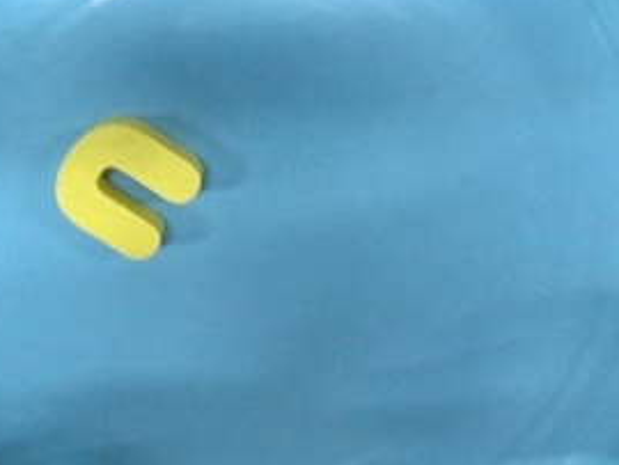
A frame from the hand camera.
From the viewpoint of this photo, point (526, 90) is 17.3cm away.
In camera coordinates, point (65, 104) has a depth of 17.0cm.
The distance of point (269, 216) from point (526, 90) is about 5.7cm.
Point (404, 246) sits 18.4cm from the camera.
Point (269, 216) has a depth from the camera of 18.0cm.
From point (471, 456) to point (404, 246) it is 5.2cm.
